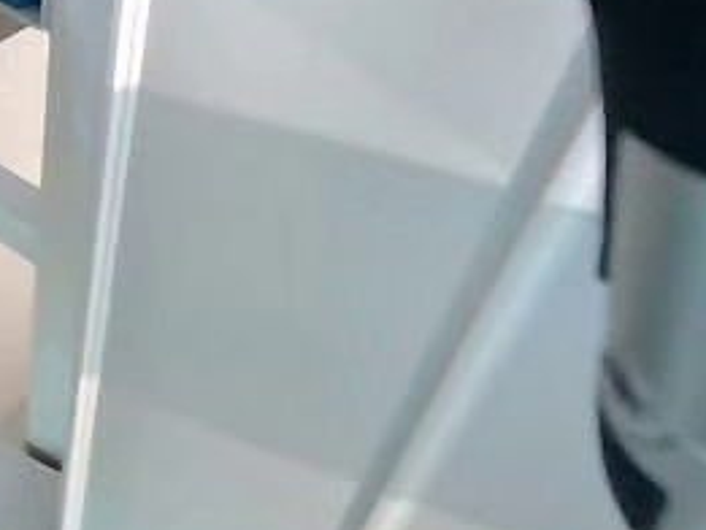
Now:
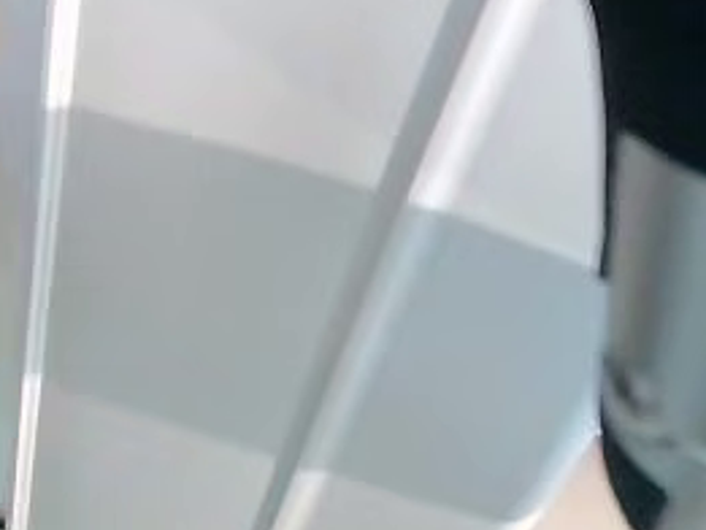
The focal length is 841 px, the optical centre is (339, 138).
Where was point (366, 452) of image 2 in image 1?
[530, 365]
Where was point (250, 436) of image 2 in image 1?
[371, 346]
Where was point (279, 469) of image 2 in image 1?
[408, 387]
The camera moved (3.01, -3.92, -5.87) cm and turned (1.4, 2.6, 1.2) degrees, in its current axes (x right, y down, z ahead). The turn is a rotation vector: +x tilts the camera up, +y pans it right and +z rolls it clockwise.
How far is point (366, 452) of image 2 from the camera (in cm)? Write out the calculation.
Same point in image 1: (530, 365)
Lens distortion: small
Without the rotation = (530, 365) rotated by (-1.4, -2.6, -1.2) degrees = (496, 381)
Parallax in x = 496 - 366 = 130 px
Pixels from centre = 496 - 339 = 157 px
Depth = (focal length * move right - pixels from centre * move ahead) / parallax = (841 * 3.01 - 157 * (-5.87)) / 130 = (2531.41 - (-921.59)) / 130 = 3453 / 130 = 26.6 cm
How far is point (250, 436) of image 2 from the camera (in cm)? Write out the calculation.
Same point in image 1: (371, 346)
Lens distortion: small
Without the rotation = (371, 346) rotated by (-1.4, -2.6, -1.2) degrees = (337, 367)
Parallax in x = 337 - 250 = 87 px
Pixels from centre = 337 - 339 = -2 px
Depth = (focal length * move right - pixels from centre * move ahead) / parallax = (841 * 3.01 - (-2) * (-5.87)) / 87 = (2531.41 - 11.74) / 87 = 2519.67 / 87 = 29.0 cm
